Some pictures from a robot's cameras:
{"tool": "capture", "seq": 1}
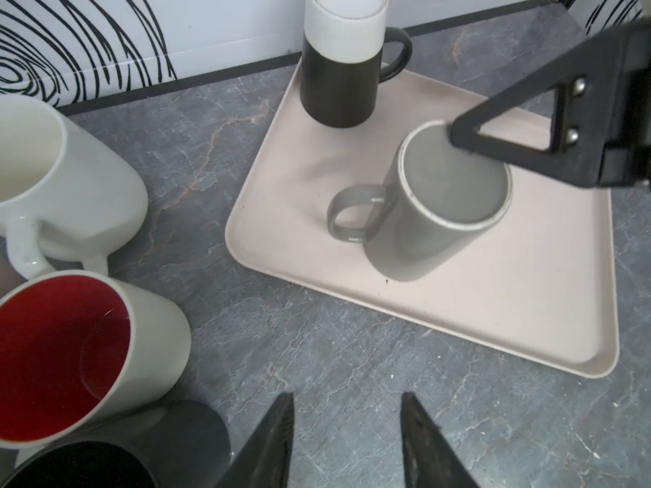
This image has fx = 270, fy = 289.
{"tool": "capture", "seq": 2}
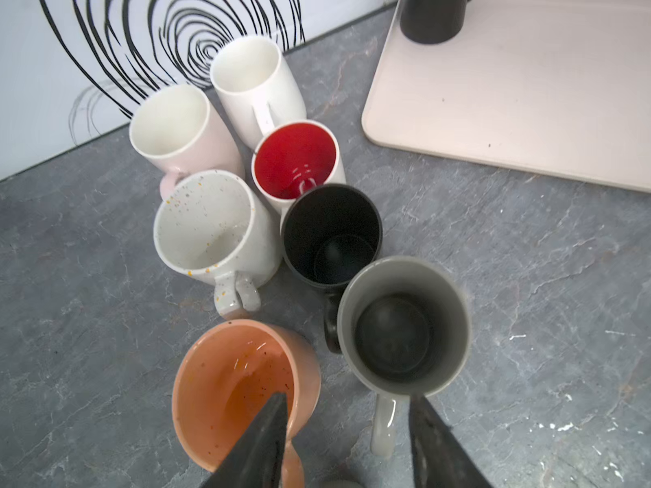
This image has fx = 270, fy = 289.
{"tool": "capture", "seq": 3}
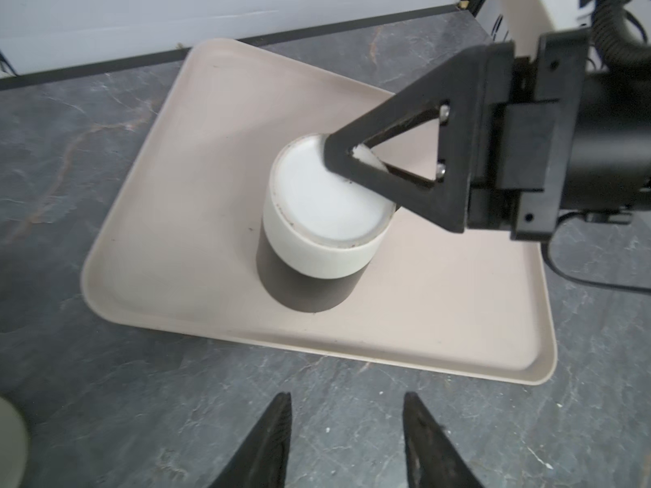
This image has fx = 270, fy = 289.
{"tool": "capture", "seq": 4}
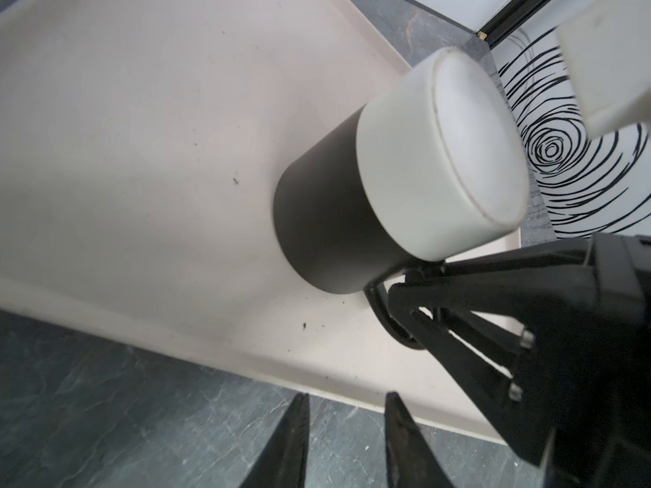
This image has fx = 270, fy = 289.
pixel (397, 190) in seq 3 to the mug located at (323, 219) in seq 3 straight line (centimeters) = 4.0
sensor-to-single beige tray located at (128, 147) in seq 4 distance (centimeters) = 13.1
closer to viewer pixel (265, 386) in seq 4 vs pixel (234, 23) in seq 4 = pixel (265, 386) in seq 4
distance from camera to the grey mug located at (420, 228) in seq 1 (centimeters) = 16.8
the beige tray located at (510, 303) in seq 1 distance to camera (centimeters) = 25.3
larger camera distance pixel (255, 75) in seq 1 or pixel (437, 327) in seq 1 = pixel (255, 75) in seq 1
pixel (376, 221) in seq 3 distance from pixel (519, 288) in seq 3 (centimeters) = 21.0
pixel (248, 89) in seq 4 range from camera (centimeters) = 17.0
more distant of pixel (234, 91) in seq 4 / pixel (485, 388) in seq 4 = pixel (234, 91) in seq 4
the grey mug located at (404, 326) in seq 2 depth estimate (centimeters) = 26.4
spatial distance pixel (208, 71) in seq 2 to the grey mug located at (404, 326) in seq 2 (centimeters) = 46.5
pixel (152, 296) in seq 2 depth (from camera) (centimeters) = 33.7
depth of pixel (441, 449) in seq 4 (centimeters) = 18.6
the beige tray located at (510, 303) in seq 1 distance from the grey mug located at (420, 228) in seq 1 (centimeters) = 16.2
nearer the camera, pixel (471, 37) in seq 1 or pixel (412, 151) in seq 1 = pixel (412, 151) in seq 1
